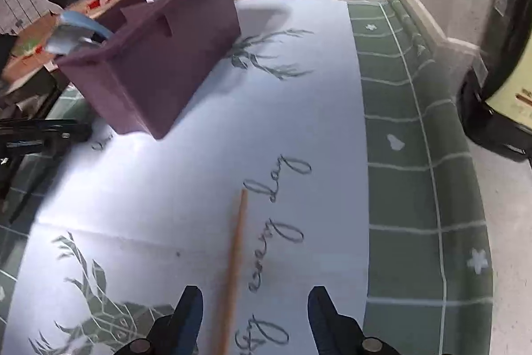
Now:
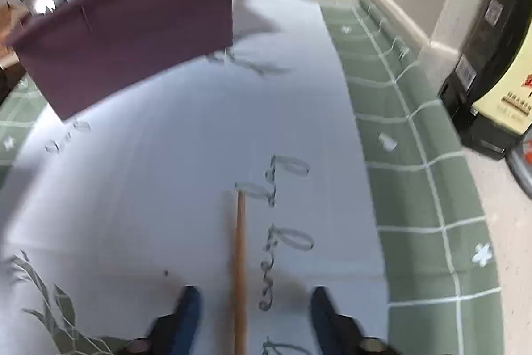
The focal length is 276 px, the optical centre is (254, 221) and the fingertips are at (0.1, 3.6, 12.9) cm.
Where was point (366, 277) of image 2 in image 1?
[350, 271]
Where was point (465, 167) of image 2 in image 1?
[471, 169]
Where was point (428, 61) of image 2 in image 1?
[445, 58]
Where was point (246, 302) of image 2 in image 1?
[238, 283]
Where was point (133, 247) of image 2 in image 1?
[155, 232]
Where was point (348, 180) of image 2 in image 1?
[347, 179]
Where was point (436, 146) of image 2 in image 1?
[444, 147]
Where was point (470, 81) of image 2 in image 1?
[484, 77]
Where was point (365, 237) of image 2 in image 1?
[357, 234]
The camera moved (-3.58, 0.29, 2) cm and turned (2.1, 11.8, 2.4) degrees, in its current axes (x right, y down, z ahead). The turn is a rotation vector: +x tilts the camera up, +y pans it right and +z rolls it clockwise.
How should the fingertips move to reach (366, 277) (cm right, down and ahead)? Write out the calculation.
In image 1: (350, 271)
Lens distortion: small
Without the rotation = (350, 271) rotated by (-2.1, -11.8, -2.4) degrees = (292, 276)
Parallax in x = 292 − 366 = -74 px
Pixels from centre = 292 − 254 = 38 px
Depth = (focal length × move right − pixels from centre × move ahead) ÷ parallax = (276 × (-3.58) − 38 × 2) ÷ (-74) = (-988.08 − 76) ÷ (-74) = -1064.08 ÷ (-74) = 14.4 cm
Right of the camera ≈ 6.2 cm
Down from the camera ≈ 3.1 cm
Offset = (right, down, depth) − fingertips = (6.2, 3.1, 14.4) − (0.1, 3.6, 12.9) = (6.1, -0.5, 1.5) cm
Between the fingers? no
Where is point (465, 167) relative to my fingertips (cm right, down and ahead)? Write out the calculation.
In image 1: (471, 169)
Lens distortion: too large to triangulate
Estimated depth ≈ 14.6 cm
Right of the camera ≈ 14.5 cm
Down from the camera ≈ -3.7 cm
Offset = (right, down, depth) − fingertips = (14.5, -3.7, 14.6) − (0.1, 3.6, 12.9) = (14.4, -7.3, 1.7) cm
Between the fingers? no
